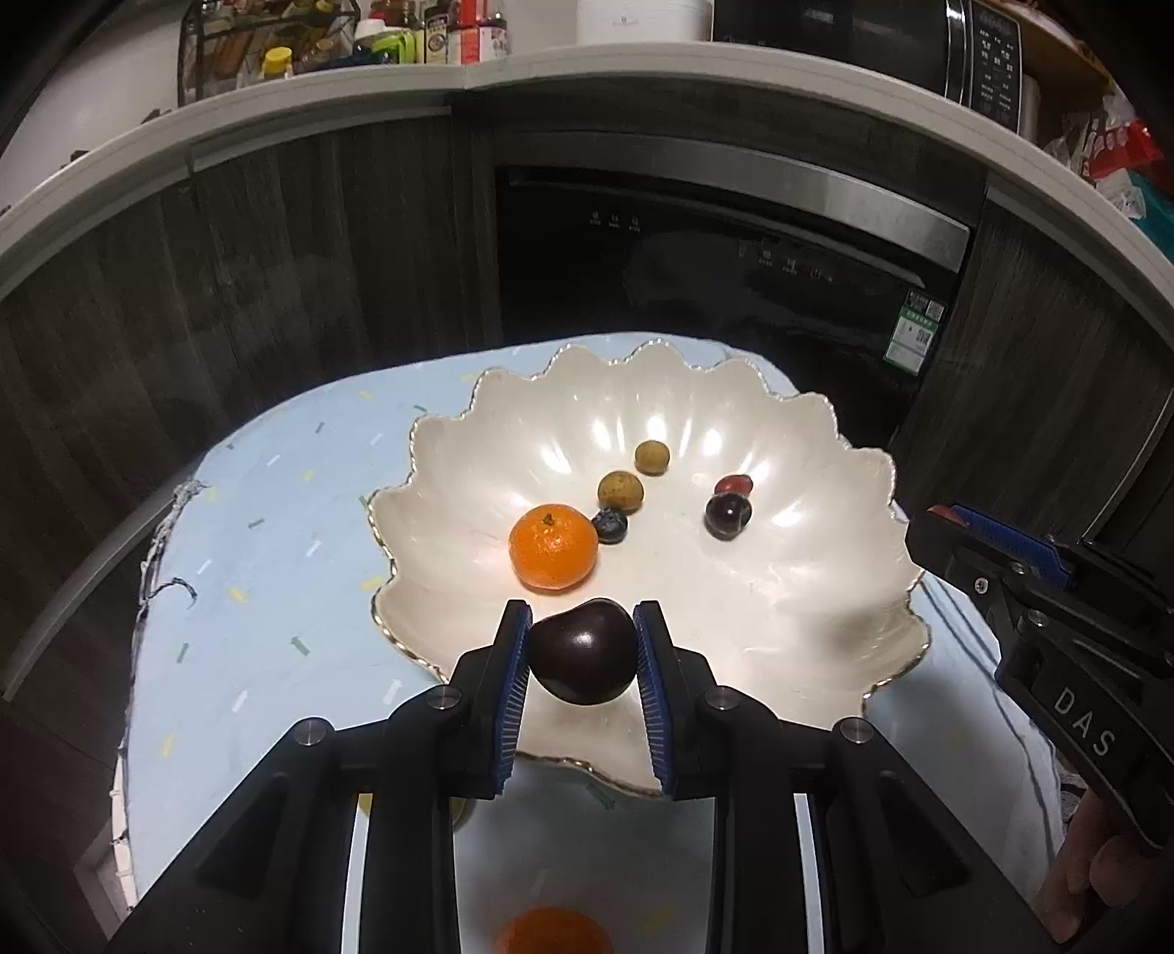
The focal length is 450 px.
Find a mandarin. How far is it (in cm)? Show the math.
Location: (552, 541)
Opposite edges: (509, 547), (597, 547)
Size in the image = 597 − 509 = 88 px
Real size ≈ 4.6 cm
Distance from the camera = focal length × real size ÷ size in the image = 450 × 4.6 ÷ 88 = 23.5 cm
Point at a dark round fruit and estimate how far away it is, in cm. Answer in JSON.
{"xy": [580, 650], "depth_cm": 10.3}
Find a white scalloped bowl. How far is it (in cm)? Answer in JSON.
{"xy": [797, 610], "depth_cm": 22.7}
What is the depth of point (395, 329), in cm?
57.6
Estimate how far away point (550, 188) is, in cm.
49.0
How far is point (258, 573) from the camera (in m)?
0.241
